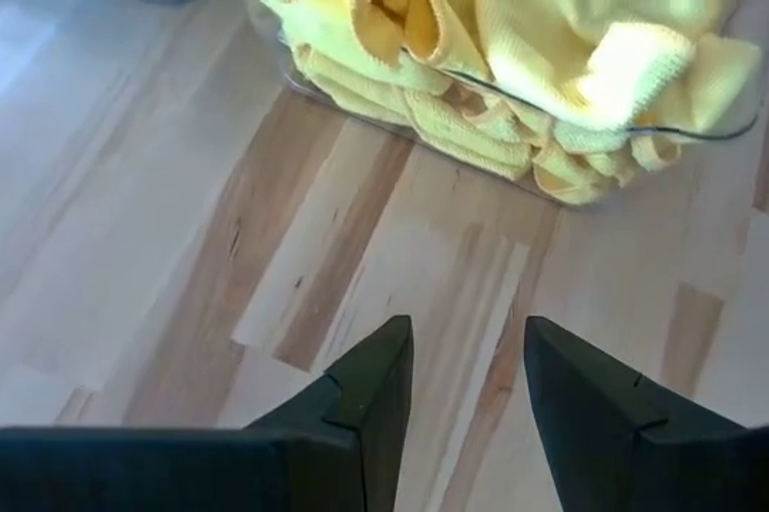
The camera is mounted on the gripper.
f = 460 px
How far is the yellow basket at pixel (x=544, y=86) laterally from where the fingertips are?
right 0.035 m
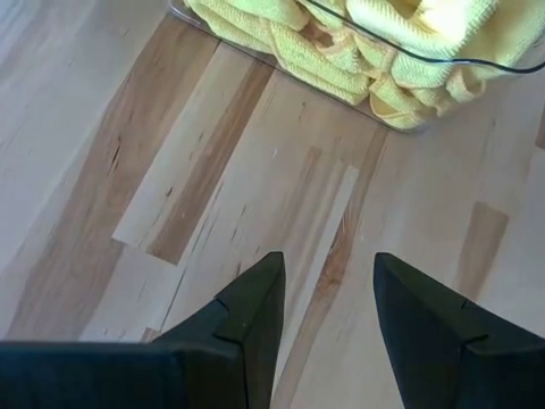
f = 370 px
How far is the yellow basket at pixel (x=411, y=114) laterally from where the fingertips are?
right 0.065 m
